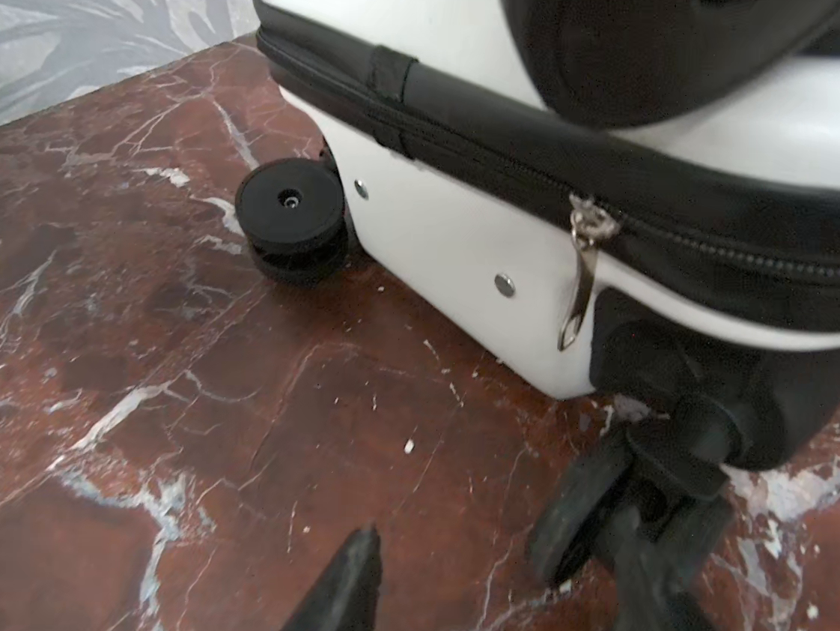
### How far should the hand move laterally to line up with the black caster @ <287, 198>?
I'd say 11.5 cm left.

### Ignoring left-right and up-down, how far ahead of the fingers along the tool axis is the black wheel @ <591, 485>?
Looks like 4.6 cm.

### remaining end effector advance to the black caster @ <287, 198>?
Roughly 22.0 cm.

### Can you confirm the jaws are lined up with the black wheel @ <591, 485> to within 3 cm?
Nope

